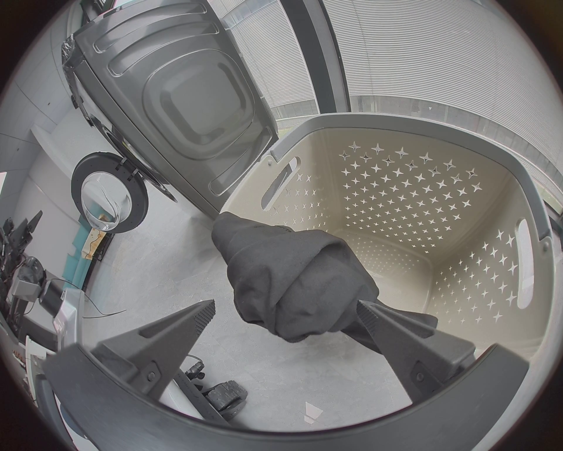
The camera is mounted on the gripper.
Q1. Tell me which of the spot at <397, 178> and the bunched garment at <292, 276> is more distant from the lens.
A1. The spot at <397, 178>

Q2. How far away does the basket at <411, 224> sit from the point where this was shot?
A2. 28.4 cm

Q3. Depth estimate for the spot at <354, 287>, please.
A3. 10.0 cm

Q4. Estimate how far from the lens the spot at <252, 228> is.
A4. 13.9 cm

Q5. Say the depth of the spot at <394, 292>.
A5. 32.4 cm

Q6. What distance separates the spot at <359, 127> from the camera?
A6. 20.3 cm

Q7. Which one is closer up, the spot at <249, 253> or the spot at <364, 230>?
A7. The spot at <249, 253>

